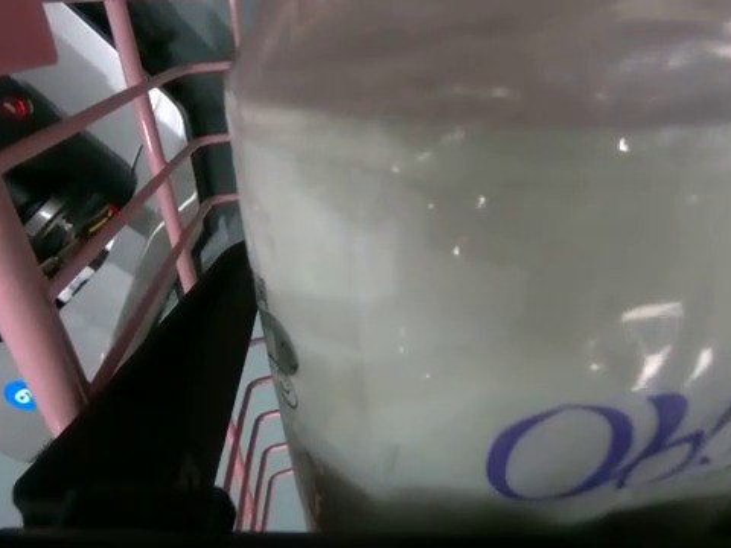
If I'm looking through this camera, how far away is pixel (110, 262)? Measured from the camera, pixel (110, 262) is 59.8 cm away.
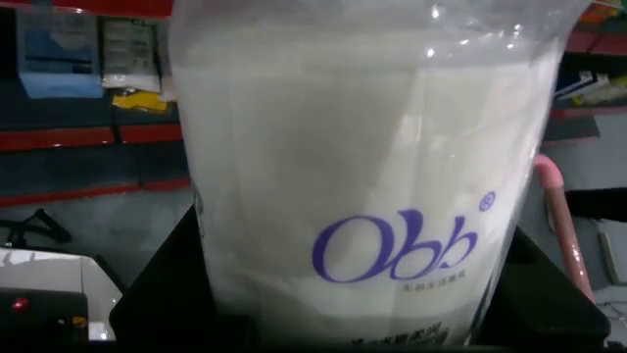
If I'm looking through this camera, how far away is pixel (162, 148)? Measured from the camera, pixel (162, 148) is 101.8 cm away.
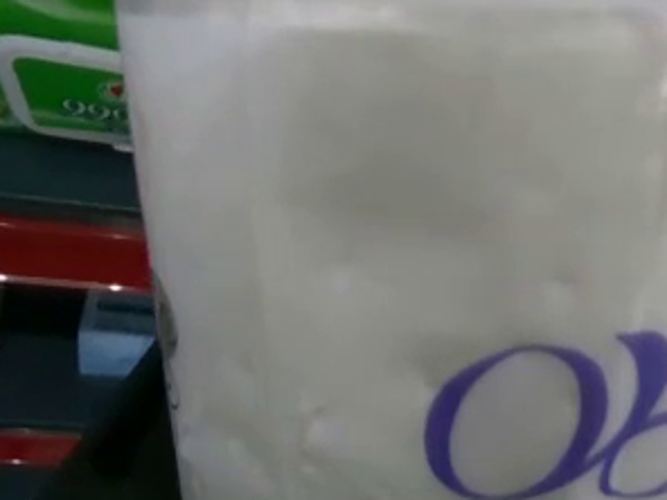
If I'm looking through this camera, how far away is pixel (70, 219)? Measured from the camera, pixel (70, 219) is 38.8 cm away.
